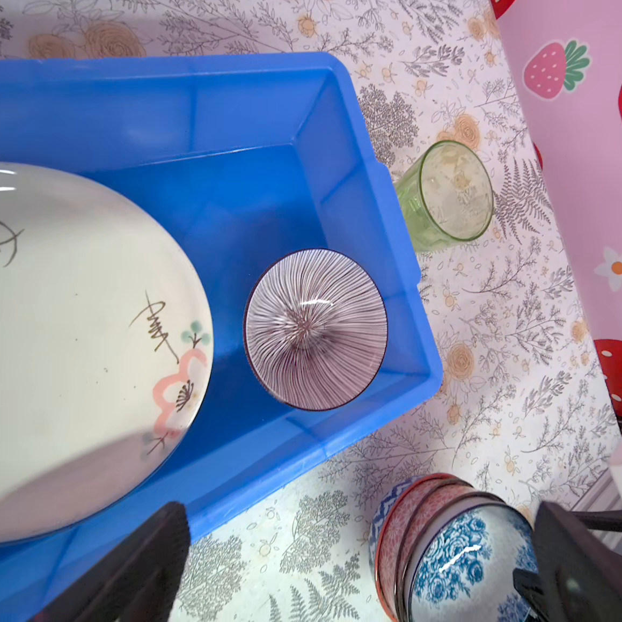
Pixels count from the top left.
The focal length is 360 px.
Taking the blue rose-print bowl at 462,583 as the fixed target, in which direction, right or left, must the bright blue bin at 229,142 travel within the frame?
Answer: Right.
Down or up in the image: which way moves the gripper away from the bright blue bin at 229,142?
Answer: Down.
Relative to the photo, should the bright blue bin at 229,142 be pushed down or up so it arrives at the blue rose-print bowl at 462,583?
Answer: Down.
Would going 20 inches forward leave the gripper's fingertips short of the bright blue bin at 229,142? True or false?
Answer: False.
